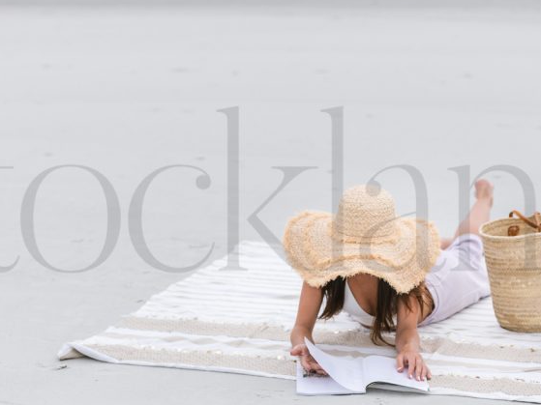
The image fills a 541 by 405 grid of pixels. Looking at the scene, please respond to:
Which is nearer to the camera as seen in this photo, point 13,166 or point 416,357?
point 416,357

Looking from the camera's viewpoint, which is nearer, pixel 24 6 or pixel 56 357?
pixel 56 357

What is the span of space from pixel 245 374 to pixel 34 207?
3548 millimetres

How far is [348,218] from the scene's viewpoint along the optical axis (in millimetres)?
5857

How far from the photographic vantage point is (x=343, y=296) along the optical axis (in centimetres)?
619

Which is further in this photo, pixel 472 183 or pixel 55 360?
pixel 472 183

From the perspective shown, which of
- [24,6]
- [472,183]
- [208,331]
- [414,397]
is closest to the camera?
[414,397]

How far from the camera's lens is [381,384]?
5583 millimetres

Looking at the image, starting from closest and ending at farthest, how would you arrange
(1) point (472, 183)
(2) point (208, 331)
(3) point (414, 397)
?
(3) point (414, 397) → (2) point (208, 331) → (1) point (472, 183)

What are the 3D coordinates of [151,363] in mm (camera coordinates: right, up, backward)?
(-336, -457, -5931)

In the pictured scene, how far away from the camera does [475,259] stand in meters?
7.22

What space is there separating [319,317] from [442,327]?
535 mm

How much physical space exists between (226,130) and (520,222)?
5008 millimetres

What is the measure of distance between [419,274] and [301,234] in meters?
0.36

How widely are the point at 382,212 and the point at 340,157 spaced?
4674mm

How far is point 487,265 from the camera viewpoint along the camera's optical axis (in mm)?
6321

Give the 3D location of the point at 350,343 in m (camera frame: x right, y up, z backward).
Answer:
(0.24, -0.42, -6.28)

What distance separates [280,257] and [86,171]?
250cm

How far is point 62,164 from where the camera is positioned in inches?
413

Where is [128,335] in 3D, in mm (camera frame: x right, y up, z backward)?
(-431, -404, -6356)

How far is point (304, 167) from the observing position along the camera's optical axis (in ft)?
33.6

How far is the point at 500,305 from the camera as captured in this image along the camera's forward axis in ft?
20.8

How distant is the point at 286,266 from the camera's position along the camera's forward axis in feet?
25.4
